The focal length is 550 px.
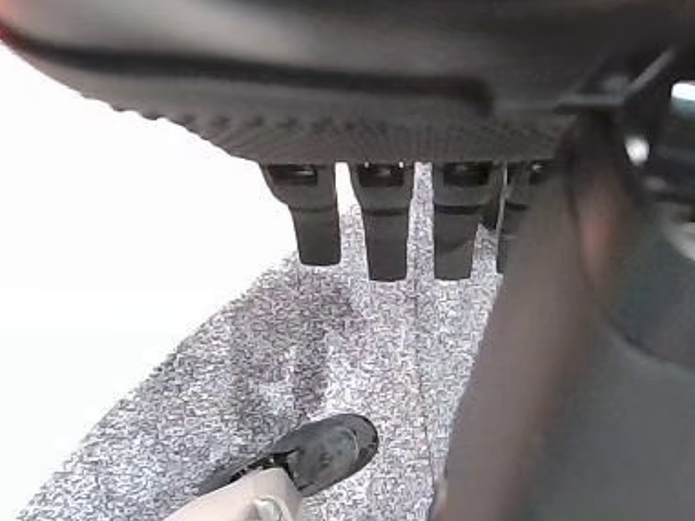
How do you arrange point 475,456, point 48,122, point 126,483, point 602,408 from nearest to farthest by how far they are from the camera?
point 602,408, point 475,456, point 126,483, point 48,122

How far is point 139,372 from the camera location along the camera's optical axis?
576mm

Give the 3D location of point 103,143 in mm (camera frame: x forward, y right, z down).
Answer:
(646, -256, -124)

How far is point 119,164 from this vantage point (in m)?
0.640

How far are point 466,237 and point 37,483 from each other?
53.2 centimetres

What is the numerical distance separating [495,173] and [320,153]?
6.3cm

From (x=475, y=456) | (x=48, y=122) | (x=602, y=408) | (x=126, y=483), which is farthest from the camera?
(x=48, y=122)

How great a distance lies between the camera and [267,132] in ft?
0.244

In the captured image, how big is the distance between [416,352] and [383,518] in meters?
0.176

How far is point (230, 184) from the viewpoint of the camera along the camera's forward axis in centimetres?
64.7

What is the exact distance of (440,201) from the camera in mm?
149

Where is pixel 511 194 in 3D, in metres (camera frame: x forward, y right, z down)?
(0.136, 0.042, -0.017)

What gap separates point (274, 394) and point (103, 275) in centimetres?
20.9

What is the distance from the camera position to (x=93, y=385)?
22.39 inches

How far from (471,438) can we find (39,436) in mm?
585

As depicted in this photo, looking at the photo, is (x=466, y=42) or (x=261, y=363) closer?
(x=466, y=42)

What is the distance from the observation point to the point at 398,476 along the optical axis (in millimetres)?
566

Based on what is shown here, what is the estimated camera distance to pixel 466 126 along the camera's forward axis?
65 mm

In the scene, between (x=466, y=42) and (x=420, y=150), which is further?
(x=420, y=150)

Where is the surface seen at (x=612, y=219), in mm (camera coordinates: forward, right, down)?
(46, 23, -4)

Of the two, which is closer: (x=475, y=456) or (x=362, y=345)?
(x=475, y=456)

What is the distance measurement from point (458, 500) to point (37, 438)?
22.83 inches

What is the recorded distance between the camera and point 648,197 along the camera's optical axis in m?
0.045
